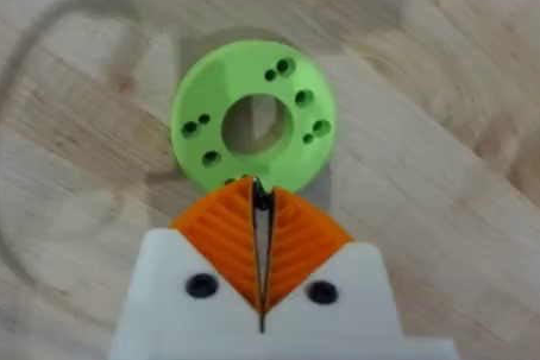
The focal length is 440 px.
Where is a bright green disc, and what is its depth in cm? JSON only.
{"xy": [252, 68], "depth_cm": 21.3}
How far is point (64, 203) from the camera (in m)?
0.240
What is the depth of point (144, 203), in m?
0.249
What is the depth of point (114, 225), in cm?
25.0
